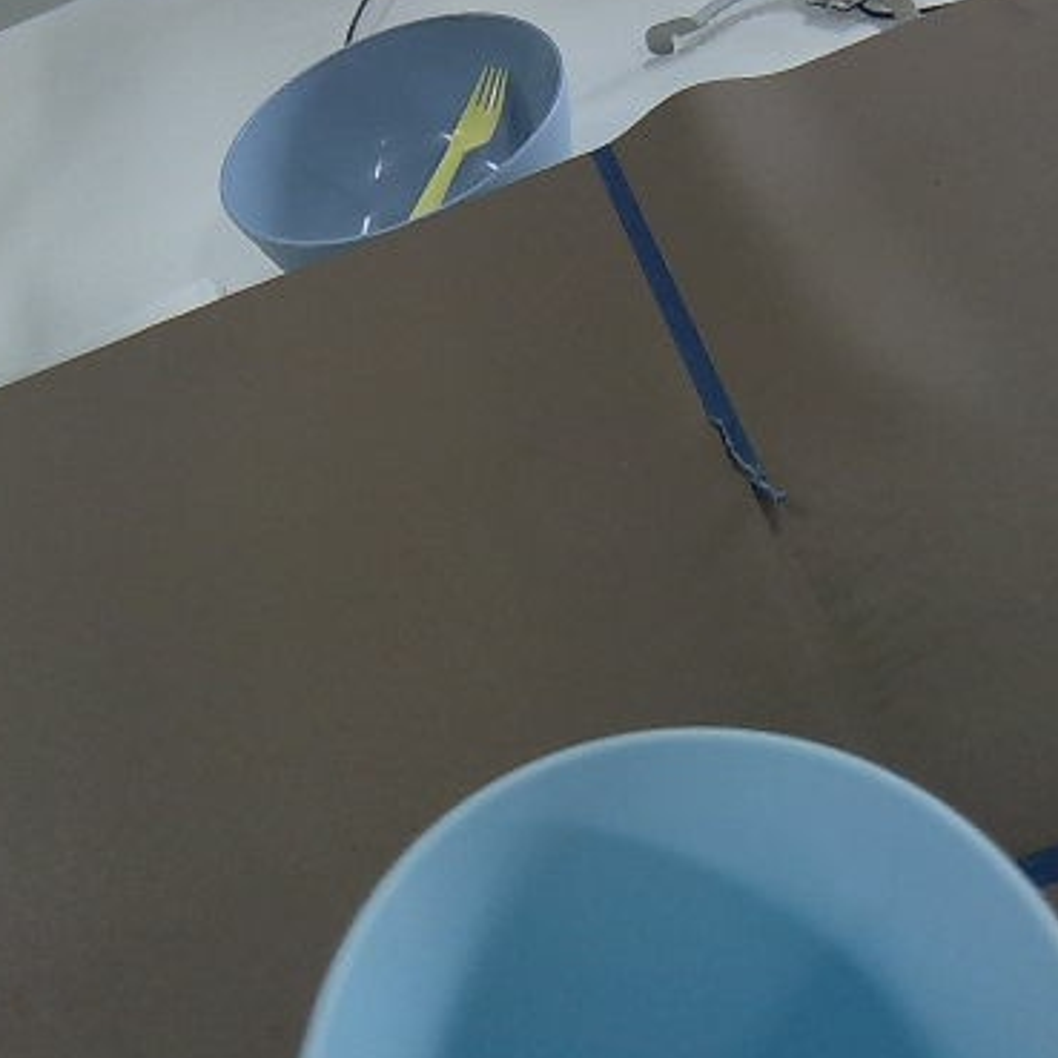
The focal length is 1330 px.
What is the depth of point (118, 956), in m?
0.43
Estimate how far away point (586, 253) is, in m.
0.58
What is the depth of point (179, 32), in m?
1.06
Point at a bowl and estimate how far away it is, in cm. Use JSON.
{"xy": [328, 164], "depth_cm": 76.1}
